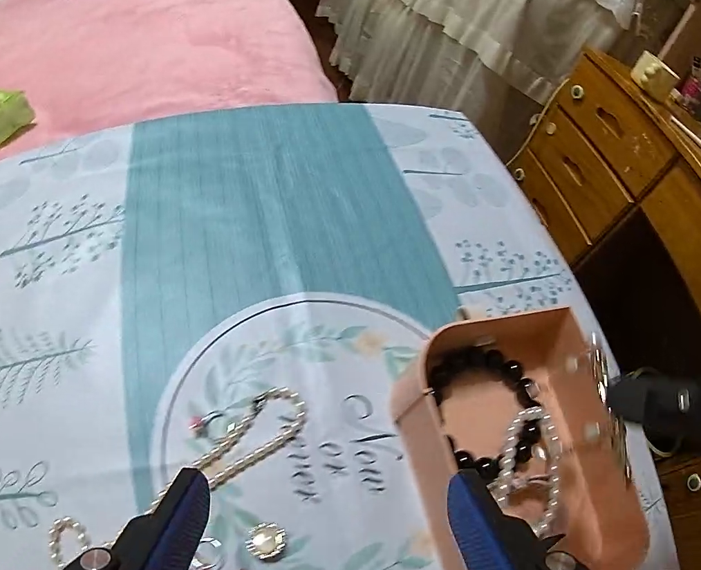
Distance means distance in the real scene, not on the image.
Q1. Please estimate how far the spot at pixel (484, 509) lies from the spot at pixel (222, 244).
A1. About 0.248 m

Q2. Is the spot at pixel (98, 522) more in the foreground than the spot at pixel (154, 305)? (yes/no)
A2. Yes

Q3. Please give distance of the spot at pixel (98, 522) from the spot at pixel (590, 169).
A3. About 1.022 m

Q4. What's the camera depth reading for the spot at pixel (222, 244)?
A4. About 0.289 m

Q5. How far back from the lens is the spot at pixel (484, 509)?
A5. About 0.089 m

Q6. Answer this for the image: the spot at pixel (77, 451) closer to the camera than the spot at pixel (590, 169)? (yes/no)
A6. Yes

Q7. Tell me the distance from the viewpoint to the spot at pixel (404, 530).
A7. About 0.205 m

